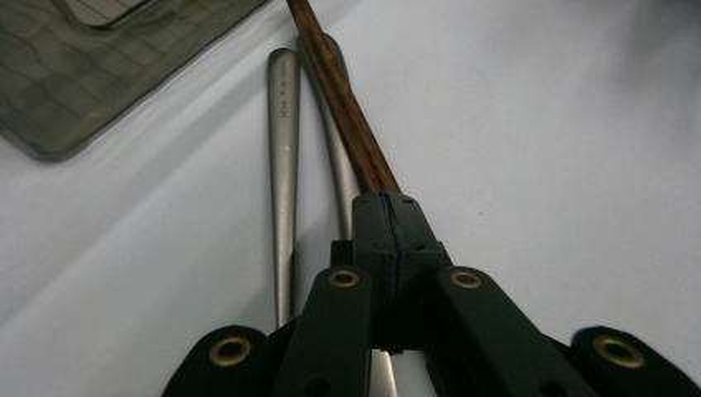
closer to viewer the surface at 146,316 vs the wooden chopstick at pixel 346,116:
The surface at 146,316.
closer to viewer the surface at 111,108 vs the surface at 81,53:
The surface at 81,53.
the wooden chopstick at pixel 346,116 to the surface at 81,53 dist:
85 millimeters.
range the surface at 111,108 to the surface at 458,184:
131 millimeters.
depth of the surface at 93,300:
109 millimeters.
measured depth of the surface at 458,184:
139 millimeters.
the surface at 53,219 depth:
117 millimeters.
